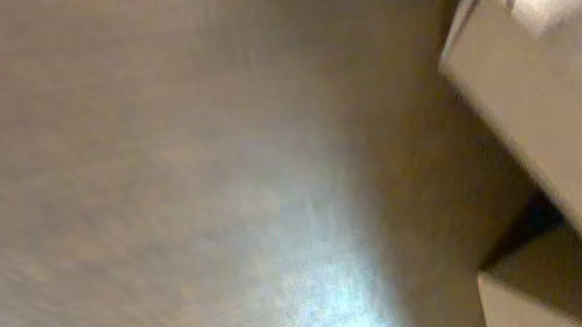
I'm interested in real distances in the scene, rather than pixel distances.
Say how far pixel (380, 188) is from pixel (147, 273). A rough figure will do.
=> around 0.09 m
which one closer to camera, pixel (423, 316) or pixel (155, 31)?
=> pixel (155, 31)
I want to know how far pixel (423, 316) is from pixel (332, 175). A rough figure will do.
=> around 0.08 m
Which has the larger distance to the camera, pixel (147, 273) or pixel (380, 188)?
=> pixel (380, 188)
What depth does the camera see pixel (332, 175) at? A rough figure will do.
=> around 0.18 m
What distance separates pixel (290, 259) from the camera? A rough figure will do.
=> around 0.18 m
What's the distance from my viewpoint to pixel (245, 103)? A rough figure will do.
=> around 0.16 m
